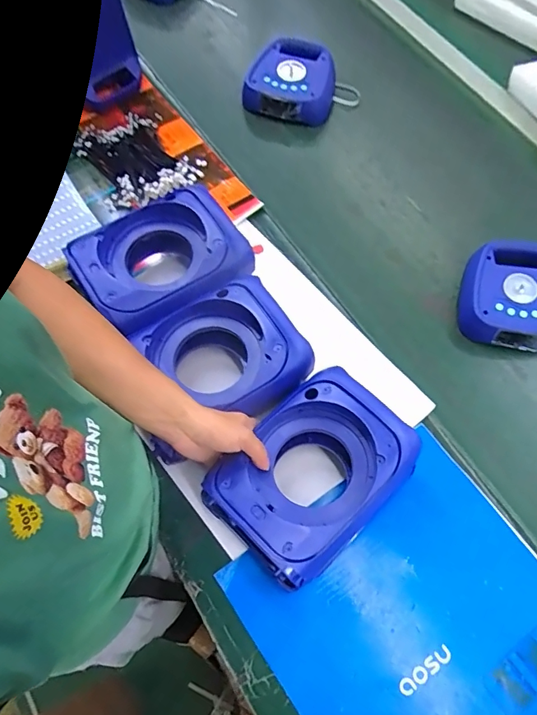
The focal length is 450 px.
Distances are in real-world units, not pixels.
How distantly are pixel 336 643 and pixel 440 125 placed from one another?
88.8cm

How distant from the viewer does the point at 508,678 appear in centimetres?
44.5

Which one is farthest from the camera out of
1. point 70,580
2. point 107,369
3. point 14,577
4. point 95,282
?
point 95,282

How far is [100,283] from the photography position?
605 millimetres

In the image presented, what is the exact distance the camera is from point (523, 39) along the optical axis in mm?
898

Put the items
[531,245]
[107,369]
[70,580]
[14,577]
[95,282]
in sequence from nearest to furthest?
1. [14,577]
2. [70,580]
3. [107,369]
4. [95,282]
5. [531,245]

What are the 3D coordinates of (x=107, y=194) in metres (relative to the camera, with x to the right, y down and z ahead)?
(-0.249, -0.250, 0.790)

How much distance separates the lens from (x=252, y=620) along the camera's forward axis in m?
0.50

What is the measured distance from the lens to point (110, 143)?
0.81 m

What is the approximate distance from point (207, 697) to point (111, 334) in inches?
40.68

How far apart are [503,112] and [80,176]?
735 millimetres

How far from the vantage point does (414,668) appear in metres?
0.47

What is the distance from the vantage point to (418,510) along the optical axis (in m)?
0.55

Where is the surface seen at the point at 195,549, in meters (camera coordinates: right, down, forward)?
(-0.091, 0.245, 0.547)

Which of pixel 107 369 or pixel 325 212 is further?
pixel 325 212

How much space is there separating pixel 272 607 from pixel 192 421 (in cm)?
25.2

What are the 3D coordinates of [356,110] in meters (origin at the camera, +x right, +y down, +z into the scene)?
(0.161, -0.430, 0.860)

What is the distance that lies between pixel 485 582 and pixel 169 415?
1.415 ft

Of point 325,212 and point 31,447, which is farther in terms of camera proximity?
point 325,212

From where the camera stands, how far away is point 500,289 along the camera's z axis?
25.87 inches

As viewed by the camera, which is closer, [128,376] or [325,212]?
[128,376]

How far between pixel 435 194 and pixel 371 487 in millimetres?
575

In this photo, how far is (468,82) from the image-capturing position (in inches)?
34.45
